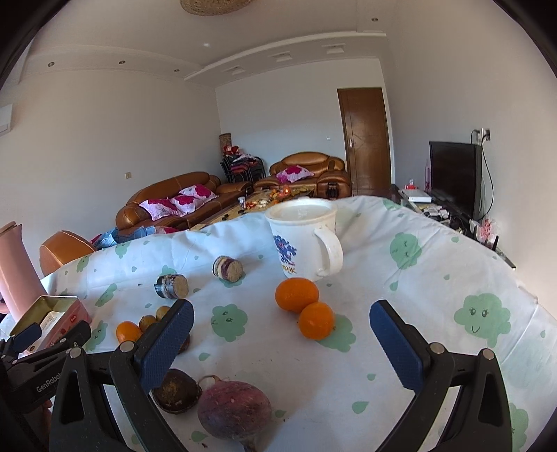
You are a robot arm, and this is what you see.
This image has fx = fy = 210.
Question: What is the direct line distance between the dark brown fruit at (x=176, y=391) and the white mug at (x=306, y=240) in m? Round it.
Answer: 0.2 m.

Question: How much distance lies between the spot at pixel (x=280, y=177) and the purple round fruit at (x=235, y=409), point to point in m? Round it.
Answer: 3.6 m.

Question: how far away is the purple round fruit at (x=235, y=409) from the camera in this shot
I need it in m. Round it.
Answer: 0.1 m.

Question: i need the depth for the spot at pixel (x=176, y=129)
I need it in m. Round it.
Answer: 3.0 m.

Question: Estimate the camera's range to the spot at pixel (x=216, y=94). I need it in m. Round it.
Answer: 3.9 m.

